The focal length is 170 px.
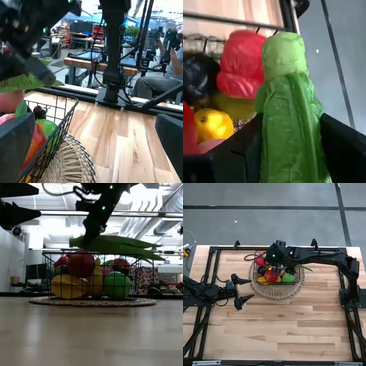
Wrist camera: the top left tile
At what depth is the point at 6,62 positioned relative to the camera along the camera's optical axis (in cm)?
20.4

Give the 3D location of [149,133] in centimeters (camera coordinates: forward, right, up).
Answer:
(54.6, 19.0, -13.8)

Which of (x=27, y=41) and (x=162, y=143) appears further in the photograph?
(x=27, y=41)

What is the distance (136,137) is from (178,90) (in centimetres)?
26.7

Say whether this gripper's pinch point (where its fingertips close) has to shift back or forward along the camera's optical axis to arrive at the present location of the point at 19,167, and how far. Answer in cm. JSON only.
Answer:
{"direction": "back", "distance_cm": 2.5}

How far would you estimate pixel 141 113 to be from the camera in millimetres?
691

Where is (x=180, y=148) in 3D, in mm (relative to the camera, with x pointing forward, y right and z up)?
(86, 46, -29)

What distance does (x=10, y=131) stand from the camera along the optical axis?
75 millimetres

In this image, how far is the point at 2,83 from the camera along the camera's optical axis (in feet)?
0.725

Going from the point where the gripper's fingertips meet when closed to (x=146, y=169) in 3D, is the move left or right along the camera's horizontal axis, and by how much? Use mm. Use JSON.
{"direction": "right", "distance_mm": 123}

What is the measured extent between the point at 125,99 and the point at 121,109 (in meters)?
0.062

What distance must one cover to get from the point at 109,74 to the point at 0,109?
422 mm

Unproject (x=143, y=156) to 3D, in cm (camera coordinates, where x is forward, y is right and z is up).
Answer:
(43.4, 13.7, -17.0)

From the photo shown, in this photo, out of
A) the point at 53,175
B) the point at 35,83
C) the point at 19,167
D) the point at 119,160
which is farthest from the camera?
the point at 119,160

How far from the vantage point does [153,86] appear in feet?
5.744

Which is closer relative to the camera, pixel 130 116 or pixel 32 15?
pixel 32 15

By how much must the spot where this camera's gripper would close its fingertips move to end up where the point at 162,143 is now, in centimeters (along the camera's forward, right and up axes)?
(-0.9, 3.8, -1.1)

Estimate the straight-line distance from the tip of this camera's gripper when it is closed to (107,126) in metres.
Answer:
0.454

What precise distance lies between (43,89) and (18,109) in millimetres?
423

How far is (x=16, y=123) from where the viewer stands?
0.084 metres

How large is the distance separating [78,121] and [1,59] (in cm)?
38.8

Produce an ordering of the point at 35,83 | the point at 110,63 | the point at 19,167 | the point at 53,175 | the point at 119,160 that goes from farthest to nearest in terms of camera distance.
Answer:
the point at 110,63 > the point at 119,160 > the point at 53,175 > the point at 35,83 > the point at 19,167

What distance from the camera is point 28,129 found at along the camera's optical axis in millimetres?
94

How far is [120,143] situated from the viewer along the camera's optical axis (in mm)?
475

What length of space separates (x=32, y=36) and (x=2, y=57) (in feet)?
0.155

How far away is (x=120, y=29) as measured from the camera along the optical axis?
525 millimetres
